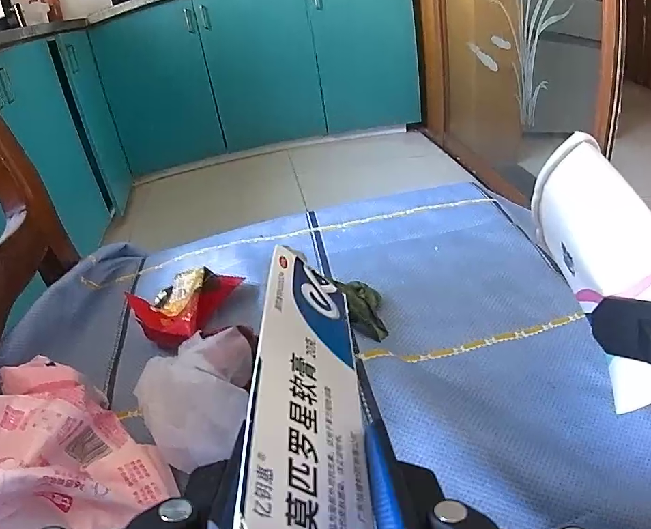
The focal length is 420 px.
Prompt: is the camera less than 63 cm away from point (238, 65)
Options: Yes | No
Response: No

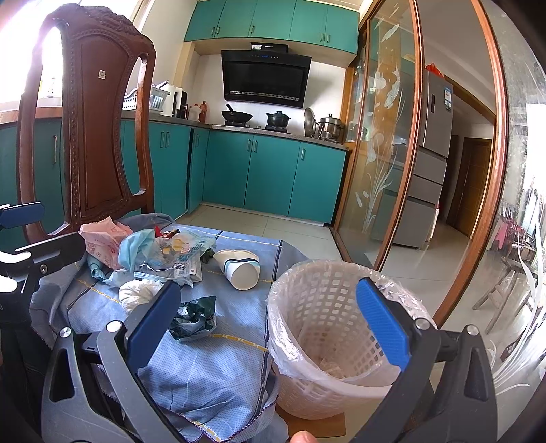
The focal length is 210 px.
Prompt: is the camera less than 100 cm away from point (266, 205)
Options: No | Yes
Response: No

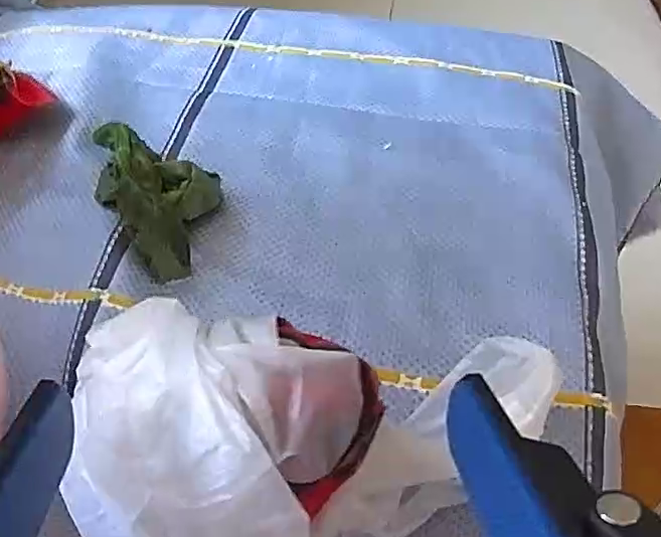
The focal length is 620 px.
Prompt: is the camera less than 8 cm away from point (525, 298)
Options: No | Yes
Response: No

